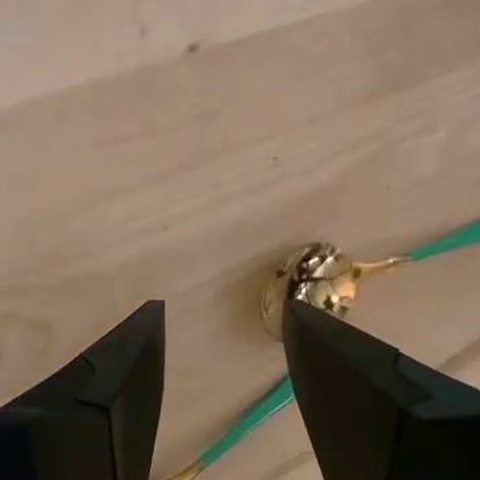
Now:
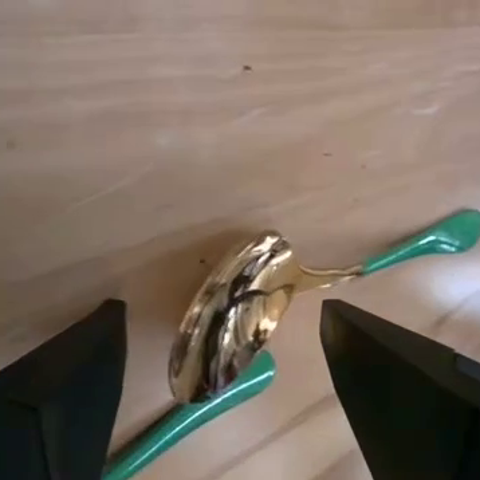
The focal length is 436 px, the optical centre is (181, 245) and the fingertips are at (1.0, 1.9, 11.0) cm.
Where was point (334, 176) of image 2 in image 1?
[359, 201]
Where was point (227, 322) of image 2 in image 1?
[297, 297]
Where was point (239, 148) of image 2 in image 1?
[282, 201]
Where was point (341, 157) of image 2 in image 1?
[363, 187]
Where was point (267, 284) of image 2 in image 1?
[328, 273]
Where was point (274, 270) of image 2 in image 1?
[330, 264]
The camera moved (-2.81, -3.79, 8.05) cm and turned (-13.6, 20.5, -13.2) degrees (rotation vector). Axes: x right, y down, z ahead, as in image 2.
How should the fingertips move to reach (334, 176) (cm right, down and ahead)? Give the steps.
Same point in image 1: (359, 201)
Lens distortion: small
Corrected for the turn = (359, 201) rotated by (13.6, -20.5, 13.2) degrees = (215, 123)
Disparity in x = 215 - 334 = -119 px
Pixels from centre = 215 - 181 = 34 px
Depth = (focal length * move right - pixels from centre * move ahead) / disparity = (436 * (-2.81) - 34 * 8.05) / (-119) = (-1225.16 - 273.7) / (-119) = -1498.86 / (-119) = 12.6 cm
Right of the camera = (x - centre x) * depth / focal length = (334 - 181) * 12.6 / 436 = 4.4 cm
Down from the camera = (y - centre y) * depth / focal length = (176 - 245) * 12.6 / 436 = -2.0 cm
Offset = (right, down, depth) - fingertips = (4.4, -2.0, 12.6) - (1.0, 1.9, 11.0) = (3.4, -3.9, 1.6) cm
Would the fingertips close on that exact spot? no
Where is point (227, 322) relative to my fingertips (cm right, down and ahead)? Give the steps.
Same point in image 1: (297, 297)
Lens distortion: small
Corrected for the turn = (297, 297) rotated by (13.6, -20.5, 13.2) degrees = (136, 199)
Disparity in y = 199 - 322 = -123 px
Pixels from centre = 199 - 245 = -46 px
Depth = (focal length * move down - pixels from centre * move ahead) / disparity = (436 * (-3.79) - (-46) * 8.05) / (-123) = (-1652.44 - (-370.3)) / (-123) = -1282.14 / (-123) = 10.4 cm
Right of the camera = (x - centre x) * depth / focal length = (227 - 181) * 10.4 / 436 = 1.1 cm
Down from the camera = (y - centre y) * depth / focal length = (322 - 245) * 10.4 / 436 = 1.8 cm
Offset = (right, down, depth) - fingertips = (1.1, 1.8, 10.4) - (1.0, 1.9, 11.0) = (0.1, -0.1, -0.6) cm
Would the fingertips close on that exact spot? yes
